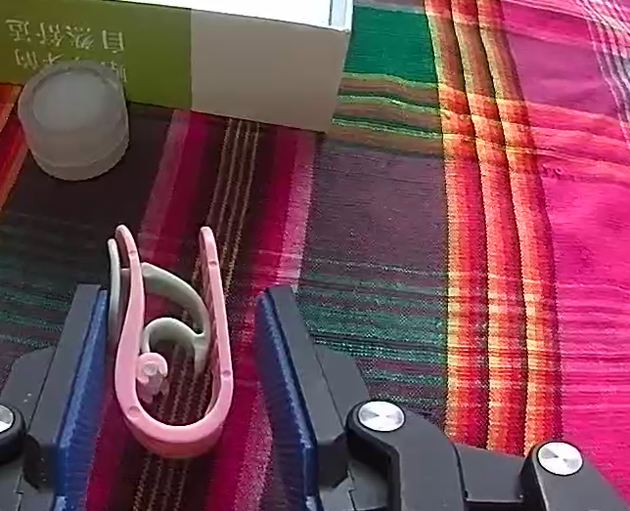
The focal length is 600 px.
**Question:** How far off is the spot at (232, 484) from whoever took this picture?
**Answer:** 114mm from the camera.

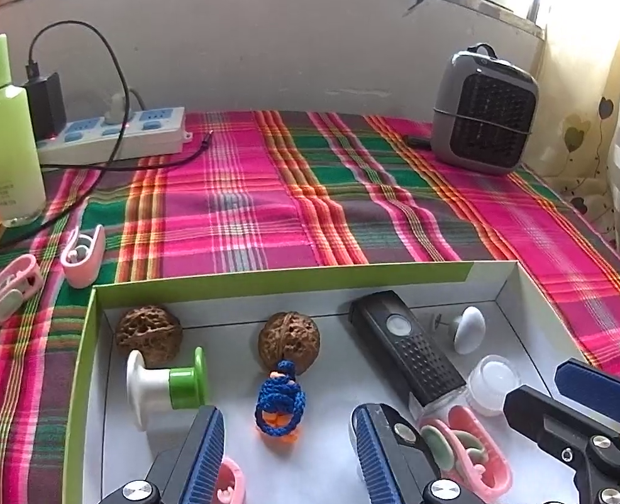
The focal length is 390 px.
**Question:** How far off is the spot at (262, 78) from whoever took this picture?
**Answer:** 518mm from the camera.

